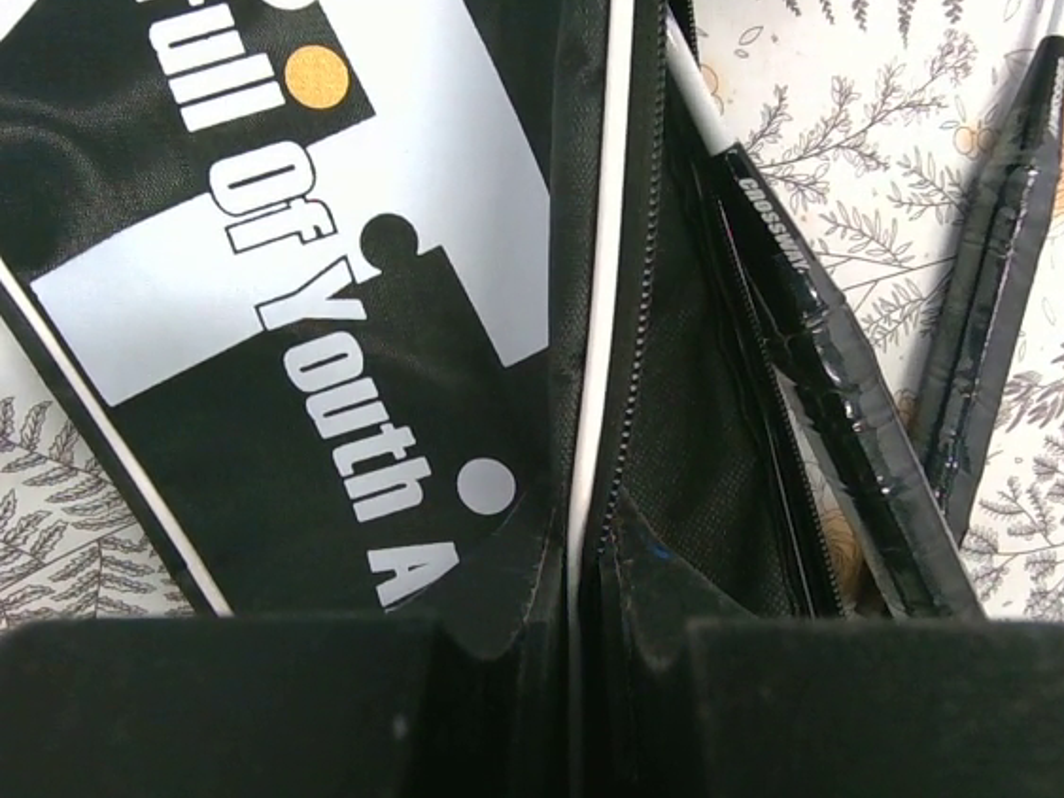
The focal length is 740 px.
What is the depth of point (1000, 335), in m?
0.24
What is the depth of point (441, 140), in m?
0.17
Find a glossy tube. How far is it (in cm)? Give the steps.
Pixel: (1006, 229)
Edges: (952, 272), (1029, 293)
Span in the image = √((1029 - 952)² + (293 - 272)²) = 80 px
Real span ≈ 2.6 cm
Depth = focal length · real span / span in the image = 740 · 2.6 / 80 = 24.1 cm
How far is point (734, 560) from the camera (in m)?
0.18
